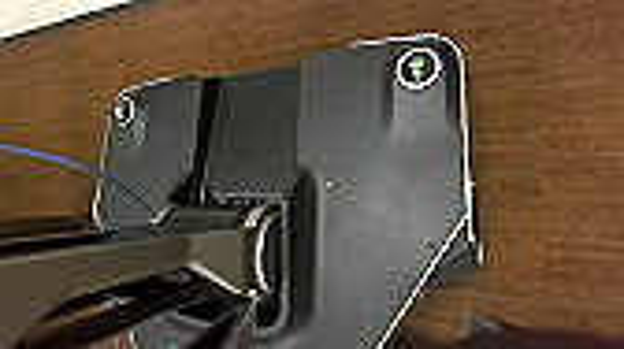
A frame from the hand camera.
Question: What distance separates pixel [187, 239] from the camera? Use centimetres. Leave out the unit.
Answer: 33.1

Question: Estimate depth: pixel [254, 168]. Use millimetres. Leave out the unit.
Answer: 554

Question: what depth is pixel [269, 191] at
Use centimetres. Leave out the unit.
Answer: 52.7

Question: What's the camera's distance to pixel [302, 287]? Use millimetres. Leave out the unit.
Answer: 444

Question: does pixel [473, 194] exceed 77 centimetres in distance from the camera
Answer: No

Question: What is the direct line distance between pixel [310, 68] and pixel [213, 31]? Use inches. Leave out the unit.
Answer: 15.1

